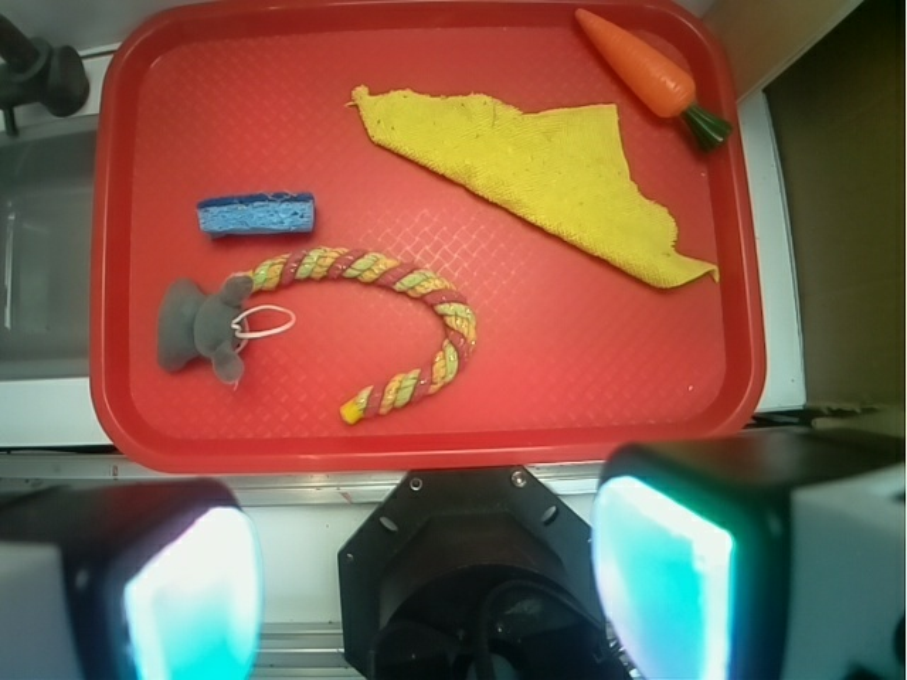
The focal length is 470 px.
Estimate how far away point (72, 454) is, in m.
0.274
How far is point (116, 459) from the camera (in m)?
0.271
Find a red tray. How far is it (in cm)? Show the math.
Pixel: (228, 92)
Edge pixels: (94, 240), (750, 224)
Size in the image = √((750 − 94)² + (240 − 224)²) = 656 px
True size ≈ 40.2 cm
Distance from the camera = focal length × true size / size in the image = 470 × 40.2 / 656 = 28.8 cm
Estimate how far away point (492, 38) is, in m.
0.294
